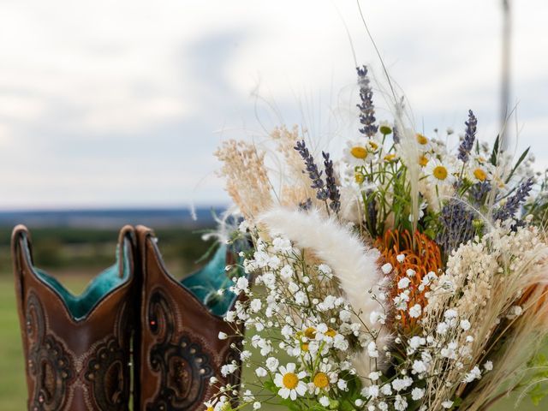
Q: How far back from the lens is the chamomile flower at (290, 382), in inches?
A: 28.0 inches.
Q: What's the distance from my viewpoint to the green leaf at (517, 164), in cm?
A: 77.9 centimeters.
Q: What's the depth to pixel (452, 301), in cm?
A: 70.4 centimeters.
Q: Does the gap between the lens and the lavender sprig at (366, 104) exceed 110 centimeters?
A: No.
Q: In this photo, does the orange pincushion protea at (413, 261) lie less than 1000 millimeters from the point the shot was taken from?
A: Yes.
